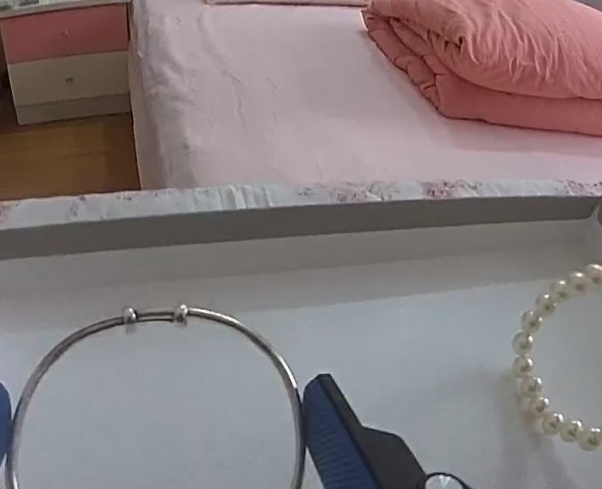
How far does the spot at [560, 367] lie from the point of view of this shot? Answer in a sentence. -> In this image, the depth of the spot at [560, 367] is roughly 0.213 meters.
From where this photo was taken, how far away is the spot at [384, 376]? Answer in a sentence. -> The camera depth at the spot at [384, 376] is 0.198 meters.
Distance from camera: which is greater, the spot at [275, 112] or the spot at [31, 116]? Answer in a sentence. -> Of the spot at [275, 112] and the spot at [31, 116], the more distant from the viewpoint is the spot at [31, 116].
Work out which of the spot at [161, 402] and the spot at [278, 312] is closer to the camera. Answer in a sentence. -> Between the spot at [161, 402] and the spot at [278, 312], the one closer to the camera is the spot at [161, 402].
